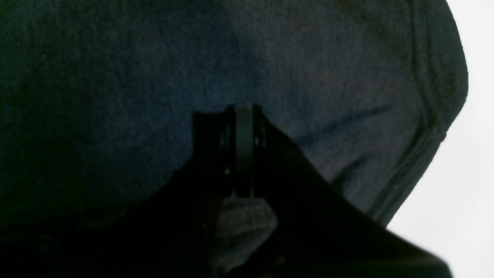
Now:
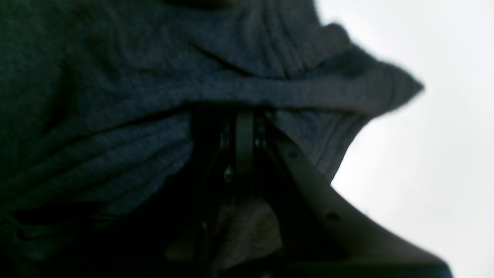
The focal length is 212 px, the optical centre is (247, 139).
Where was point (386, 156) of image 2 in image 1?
[481, 87]
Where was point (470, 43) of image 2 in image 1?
out of view
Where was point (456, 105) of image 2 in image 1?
out of view
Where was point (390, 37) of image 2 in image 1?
out of view
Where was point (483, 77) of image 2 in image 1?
out of view
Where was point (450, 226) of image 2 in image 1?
out of view
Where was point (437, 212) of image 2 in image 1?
out of view
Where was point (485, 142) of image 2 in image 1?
out of view
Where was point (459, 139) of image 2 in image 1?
out of view
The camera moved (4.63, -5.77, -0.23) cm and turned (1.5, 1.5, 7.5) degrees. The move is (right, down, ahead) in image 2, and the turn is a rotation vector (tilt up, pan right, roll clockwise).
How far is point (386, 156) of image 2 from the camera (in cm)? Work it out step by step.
In image 1: (481, 87)
Lens distortion: too large to triangulate
Depth: about 13.4 cm
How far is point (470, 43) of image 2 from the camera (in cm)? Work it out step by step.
In image 1: out of view, so can't triangulate
Depth: about 12.8 cm
